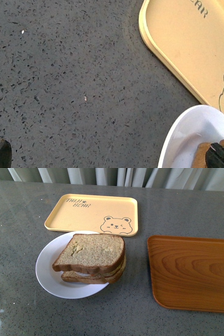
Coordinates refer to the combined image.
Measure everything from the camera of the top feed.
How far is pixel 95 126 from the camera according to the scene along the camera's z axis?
7.81 inches

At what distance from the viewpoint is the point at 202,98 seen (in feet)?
1.002

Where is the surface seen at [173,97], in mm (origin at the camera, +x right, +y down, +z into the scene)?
(70, 16, 287)

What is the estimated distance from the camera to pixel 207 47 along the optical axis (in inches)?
14.79

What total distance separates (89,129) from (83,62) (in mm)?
57

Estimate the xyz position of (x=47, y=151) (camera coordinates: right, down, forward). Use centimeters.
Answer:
(-4.5, 4.7, 16.4)

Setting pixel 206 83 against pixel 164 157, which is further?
pixel 206 83

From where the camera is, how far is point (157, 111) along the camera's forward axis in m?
0.259

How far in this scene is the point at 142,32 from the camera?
10.38 inches

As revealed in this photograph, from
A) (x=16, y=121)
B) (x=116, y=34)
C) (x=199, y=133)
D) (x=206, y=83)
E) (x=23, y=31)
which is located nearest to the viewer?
(x=16, y=121)

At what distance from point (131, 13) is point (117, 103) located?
0.352 feet

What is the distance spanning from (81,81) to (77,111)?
26 millimetres

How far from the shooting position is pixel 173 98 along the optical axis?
0.936 ft

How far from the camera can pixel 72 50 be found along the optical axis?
0.202m

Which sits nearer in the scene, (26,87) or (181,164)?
(26,87)

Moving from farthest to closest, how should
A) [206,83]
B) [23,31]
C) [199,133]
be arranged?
[206,83]
[199,133]
[23,31]

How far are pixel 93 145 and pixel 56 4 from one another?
12.1 centimetres

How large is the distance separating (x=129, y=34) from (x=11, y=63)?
0.446ft

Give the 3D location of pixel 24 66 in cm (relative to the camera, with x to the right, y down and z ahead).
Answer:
(-6.2, -1.2, 16.8)

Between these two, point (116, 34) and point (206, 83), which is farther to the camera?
point (206, 83)

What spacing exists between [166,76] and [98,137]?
0.413 feet

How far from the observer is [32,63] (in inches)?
6.82

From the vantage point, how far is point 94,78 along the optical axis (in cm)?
21.1
